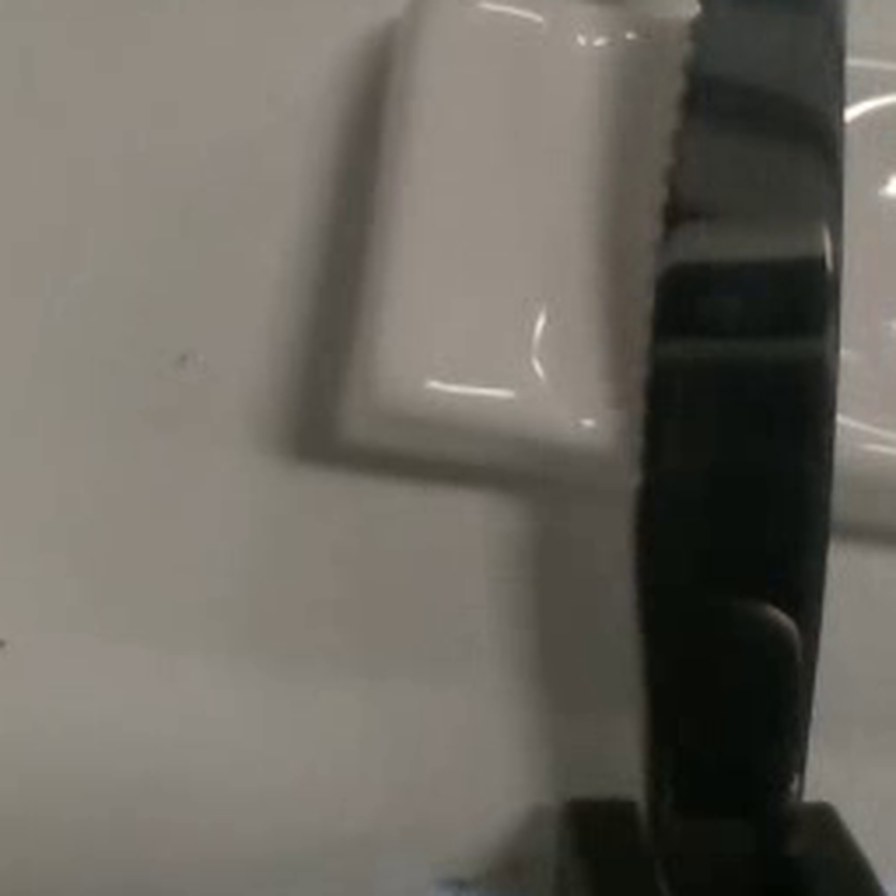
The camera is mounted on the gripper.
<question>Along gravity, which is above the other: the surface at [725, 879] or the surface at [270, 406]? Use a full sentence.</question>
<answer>The one that's higher is the surface at [725, 879].</answer>
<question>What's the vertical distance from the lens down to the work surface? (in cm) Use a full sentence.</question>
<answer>The camera is 21.0 cm above the work surface.</answer>
